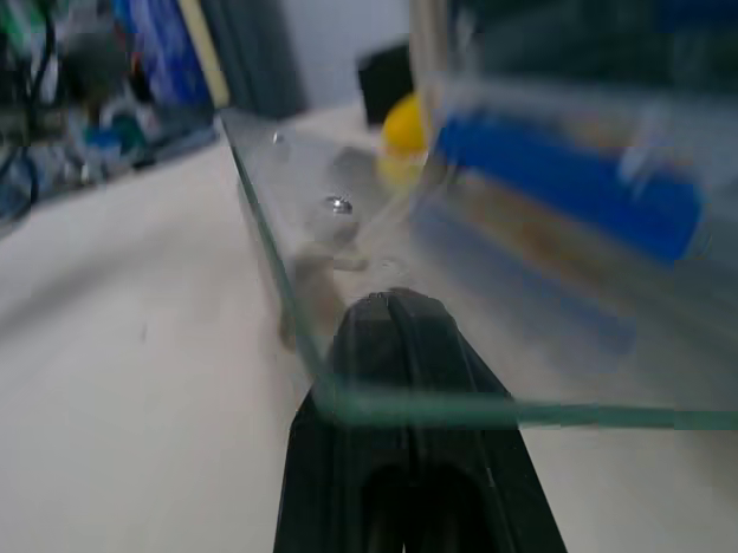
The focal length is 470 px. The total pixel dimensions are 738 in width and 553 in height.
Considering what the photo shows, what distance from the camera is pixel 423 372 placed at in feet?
0.220

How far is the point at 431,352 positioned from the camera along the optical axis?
0.069 m

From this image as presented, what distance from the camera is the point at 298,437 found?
65mm

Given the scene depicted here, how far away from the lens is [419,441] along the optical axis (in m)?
0.062

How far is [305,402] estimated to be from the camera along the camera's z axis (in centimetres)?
7.0

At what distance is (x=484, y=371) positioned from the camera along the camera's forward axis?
0.230 feet

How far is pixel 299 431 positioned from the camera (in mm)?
66
